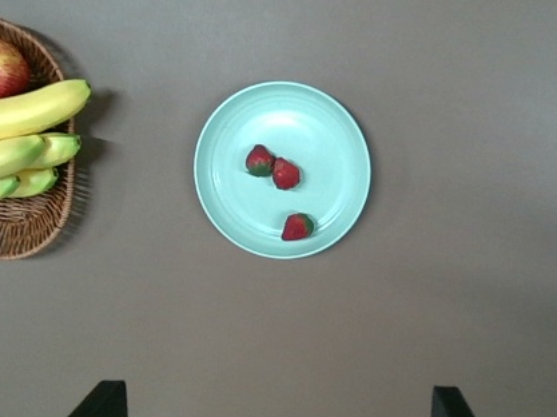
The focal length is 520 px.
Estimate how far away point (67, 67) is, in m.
0.60
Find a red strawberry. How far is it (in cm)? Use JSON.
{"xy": [298, 227], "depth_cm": 58.6}
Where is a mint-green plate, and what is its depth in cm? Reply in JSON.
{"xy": [301, 123], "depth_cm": 58.6}
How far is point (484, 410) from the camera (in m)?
0.65
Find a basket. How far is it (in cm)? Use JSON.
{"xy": [7, 227], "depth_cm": 63.7}
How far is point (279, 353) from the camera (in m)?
0.66
